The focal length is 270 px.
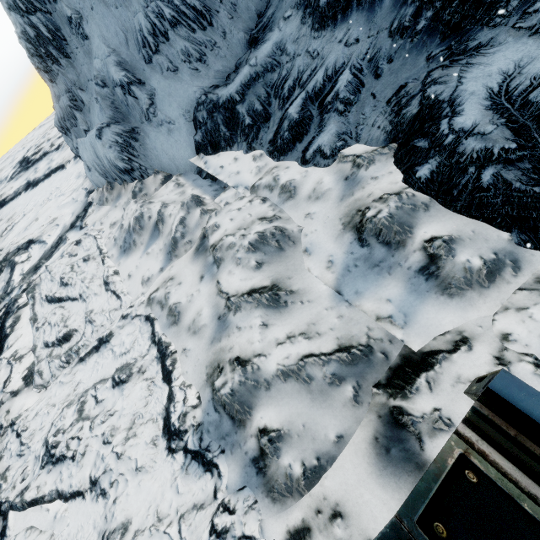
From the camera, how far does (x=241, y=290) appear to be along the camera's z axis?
6934mm

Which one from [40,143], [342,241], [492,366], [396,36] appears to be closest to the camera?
[492,366]

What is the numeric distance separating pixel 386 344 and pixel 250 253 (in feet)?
13.2

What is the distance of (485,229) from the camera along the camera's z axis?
17.5ft

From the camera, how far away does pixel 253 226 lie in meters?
7.82

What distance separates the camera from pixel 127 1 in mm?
11195

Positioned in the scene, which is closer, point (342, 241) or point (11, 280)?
point (342, 241)

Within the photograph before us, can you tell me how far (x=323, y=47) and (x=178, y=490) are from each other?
12.6 meters

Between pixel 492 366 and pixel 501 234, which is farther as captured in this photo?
pixel 501 234

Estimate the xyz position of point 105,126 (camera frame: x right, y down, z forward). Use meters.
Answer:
(-7.22, -6.29, 11.81)

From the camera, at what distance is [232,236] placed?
308 inches

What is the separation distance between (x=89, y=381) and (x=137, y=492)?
12.6 ft

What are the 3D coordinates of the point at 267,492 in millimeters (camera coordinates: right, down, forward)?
(-55, 4136, 5023)

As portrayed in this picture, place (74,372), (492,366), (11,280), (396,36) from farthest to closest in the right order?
(11,280) > (74,372) > (396,36) > (492,366)

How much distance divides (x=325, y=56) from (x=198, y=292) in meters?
8.30

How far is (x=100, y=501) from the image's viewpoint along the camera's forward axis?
6.37 metres

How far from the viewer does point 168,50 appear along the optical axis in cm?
1162

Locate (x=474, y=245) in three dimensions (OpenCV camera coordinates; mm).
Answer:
(3964, -482, 5230)

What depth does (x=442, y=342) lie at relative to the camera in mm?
4902

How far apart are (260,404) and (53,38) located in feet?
60.3

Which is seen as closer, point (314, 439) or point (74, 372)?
point (314, 439)

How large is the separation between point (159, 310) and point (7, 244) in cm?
1527

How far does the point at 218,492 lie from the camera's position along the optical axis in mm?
5441
